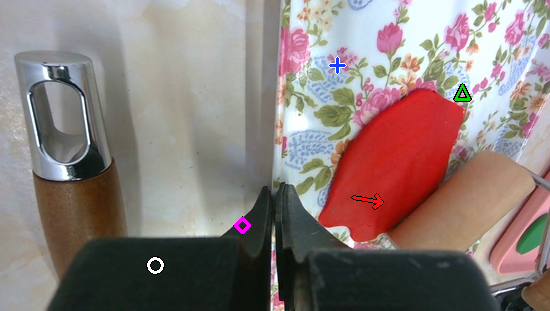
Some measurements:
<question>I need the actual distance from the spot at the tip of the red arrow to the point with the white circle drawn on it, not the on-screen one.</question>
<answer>roughly 18 cm</answer>
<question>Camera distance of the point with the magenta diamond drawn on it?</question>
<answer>roughly 9 cm</answer>
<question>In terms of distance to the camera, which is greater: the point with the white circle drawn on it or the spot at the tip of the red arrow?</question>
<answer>the spot at the tip of the red arrow</answer>
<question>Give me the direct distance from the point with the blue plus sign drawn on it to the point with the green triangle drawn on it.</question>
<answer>roughly 10 cm</answer>
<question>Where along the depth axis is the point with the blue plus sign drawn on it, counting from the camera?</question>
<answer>roughly 13 cm</answer>
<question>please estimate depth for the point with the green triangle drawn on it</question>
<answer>roughly 18 cm</answer>
